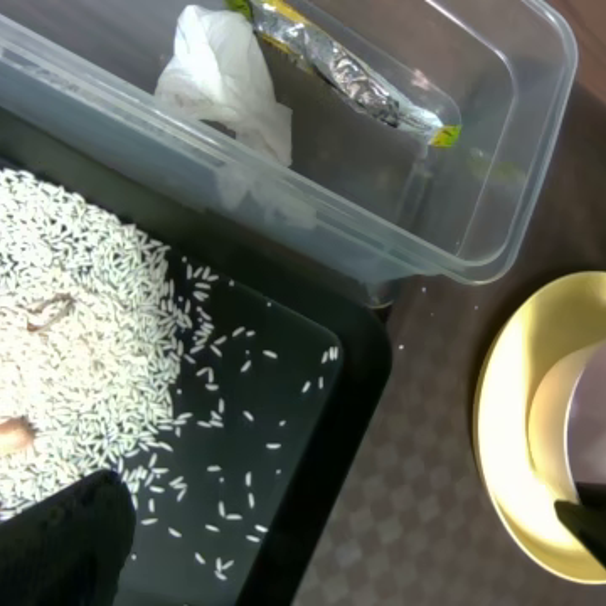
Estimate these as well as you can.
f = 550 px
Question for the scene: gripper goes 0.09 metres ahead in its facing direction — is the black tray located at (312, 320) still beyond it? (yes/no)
yes
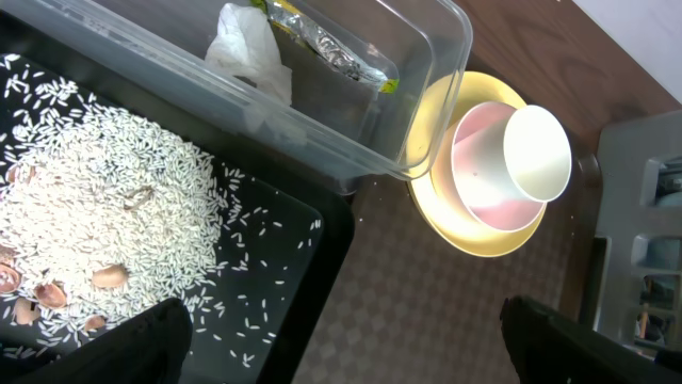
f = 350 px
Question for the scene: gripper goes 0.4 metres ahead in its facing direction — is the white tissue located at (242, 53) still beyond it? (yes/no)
no
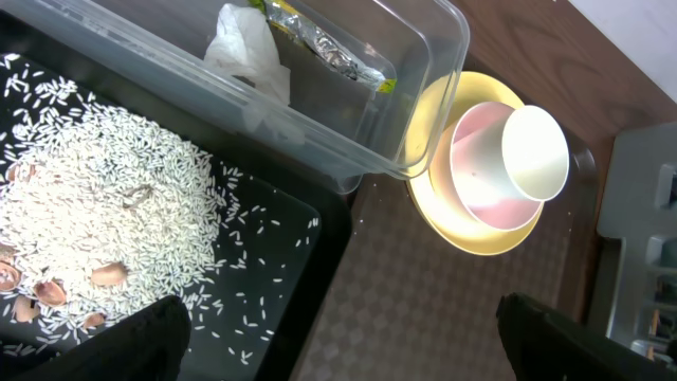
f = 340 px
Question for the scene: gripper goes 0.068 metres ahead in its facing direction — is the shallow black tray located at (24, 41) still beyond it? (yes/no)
yes
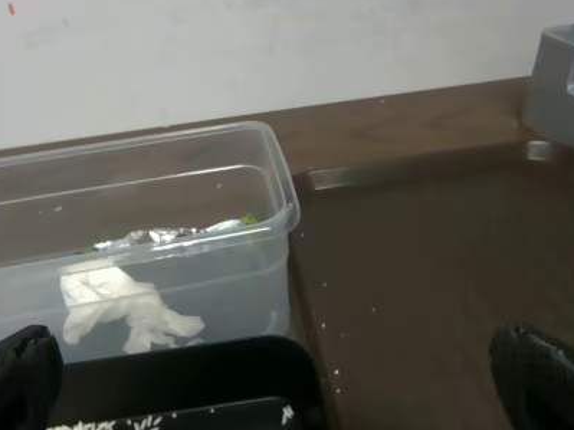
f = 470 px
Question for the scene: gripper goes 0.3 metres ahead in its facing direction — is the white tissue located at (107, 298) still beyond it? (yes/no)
no
